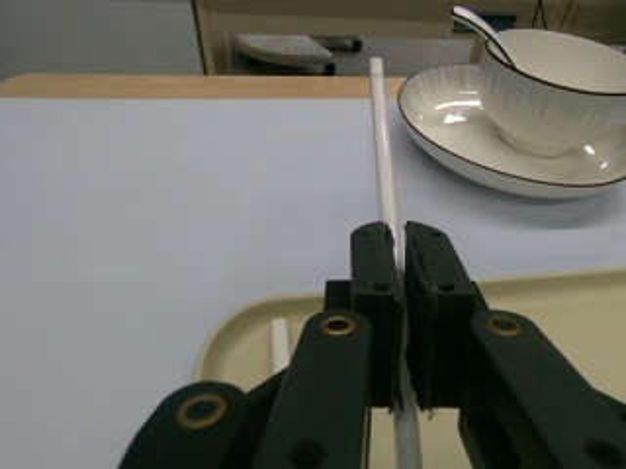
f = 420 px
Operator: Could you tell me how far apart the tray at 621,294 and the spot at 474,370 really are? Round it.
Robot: They're about 8 in apart.
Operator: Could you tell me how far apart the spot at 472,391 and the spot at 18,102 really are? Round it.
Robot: They're about 16 in apart.
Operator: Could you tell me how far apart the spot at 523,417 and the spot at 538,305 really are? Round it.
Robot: They're about 7 in apart.
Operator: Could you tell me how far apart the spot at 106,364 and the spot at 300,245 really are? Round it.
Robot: They're about 4 in apart.
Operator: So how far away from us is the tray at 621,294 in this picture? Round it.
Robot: I'd estimate 8 in.
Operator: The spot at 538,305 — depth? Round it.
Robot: Its depth is about 8 in.
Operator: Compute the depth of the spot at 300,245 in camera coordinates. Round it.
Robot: I'd estimate 9 in.
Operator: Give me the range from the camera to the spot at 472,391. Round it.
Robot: Estimated at 3 in.
